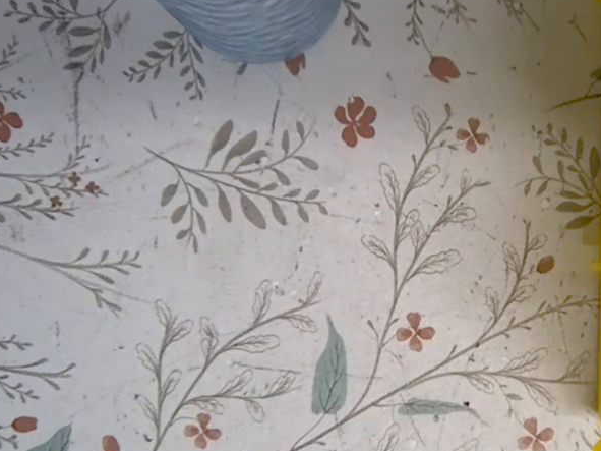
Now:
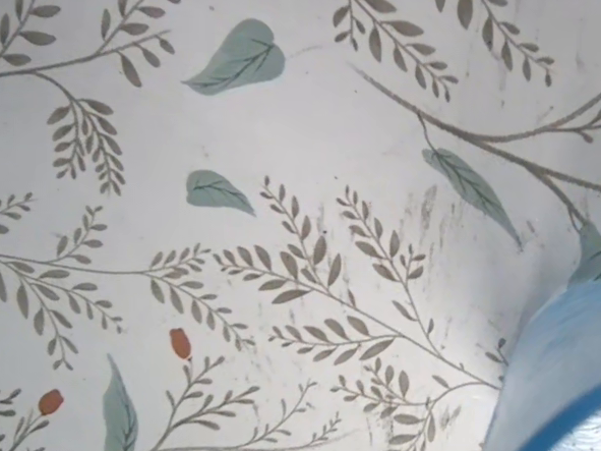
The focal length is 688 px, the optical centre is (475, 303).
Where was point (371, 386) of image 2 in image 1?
[43, 6]
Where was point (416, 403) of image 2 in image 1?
[88, 15]
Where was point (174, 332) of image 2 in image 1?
out of view
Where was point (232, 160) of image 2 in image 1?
out of view
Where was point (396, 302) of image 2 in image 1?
out of view
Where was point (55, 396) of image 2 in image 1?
out of view
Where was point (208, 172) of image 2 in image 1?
out of view
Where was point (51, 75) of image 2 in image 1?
out of view
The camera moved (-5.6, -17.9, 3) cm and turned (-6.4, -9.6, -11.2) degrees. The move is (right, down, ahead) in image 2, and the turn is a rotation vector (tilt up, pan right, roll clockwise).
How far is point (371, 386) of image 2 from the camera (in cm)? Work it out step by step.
Same point in image 1: (43, 6)
Lens distortion: small, but non-square pixels can throw off triangulation
Depth by eye ≈ 22.6 cm
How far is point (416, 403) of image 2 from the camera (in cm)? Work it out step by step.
Same point in image 1: (88, 15)
Lens distortion: small, but non-square pixels can throw off triangulation
Depth by eye ≈ 22.6 cm
